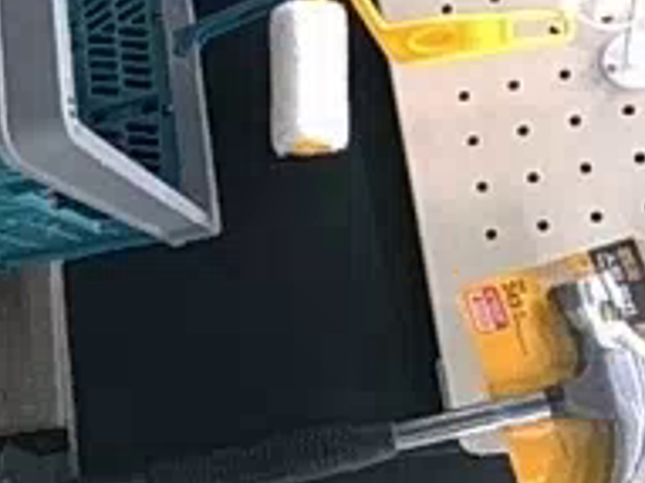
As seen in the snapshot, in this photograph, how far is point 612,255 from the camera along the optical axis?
0.37 metres

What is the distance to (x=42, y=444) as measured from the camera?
1.455ft

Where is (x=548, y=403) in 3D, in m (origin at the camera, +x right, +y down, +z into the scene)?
(0.102, 0.075, 0.357)

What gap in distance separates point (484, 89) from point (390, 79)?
6.1 centimetres

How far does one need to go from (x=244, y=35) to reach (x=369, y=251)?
0.18 m

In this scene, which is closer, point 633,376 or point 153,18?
point 633,376

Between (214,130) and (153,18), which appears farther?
(214,130)

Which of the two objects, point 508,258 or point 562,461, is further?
point 508,258

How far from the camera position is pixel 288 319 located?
48.4 centimetres

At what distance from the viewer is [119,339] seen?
0.50 meters

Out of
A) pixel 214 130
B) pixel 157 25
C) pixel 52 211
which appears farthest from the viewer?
pixel 214 130

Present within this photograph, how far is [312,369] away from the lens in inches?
18.81

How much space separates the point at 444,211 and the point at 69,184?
0.25 meters

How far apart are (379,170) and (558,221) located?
11.1 cm

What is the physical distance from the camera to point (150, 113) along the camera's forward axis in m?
0.45

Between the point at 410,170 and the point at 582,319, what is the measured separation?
150 millimetres

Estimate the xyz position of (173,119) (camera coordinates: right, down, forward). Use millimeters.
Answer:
(-92, -74, 441)

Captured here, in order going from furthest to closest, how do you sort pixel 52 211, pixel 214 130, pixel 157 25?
pixel 214 130, pixel 157 25, pixel 52 211

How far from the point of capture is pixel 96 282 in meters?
0.51

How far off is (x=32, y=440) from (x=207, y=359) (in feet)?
0.41

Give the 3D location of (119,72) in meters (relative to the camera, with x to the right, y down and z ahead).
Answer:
(-0.128, -0.107, 0.450)

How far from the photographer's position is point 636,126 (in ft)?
1.50

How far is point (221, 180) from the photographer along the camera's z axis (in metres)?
0.51
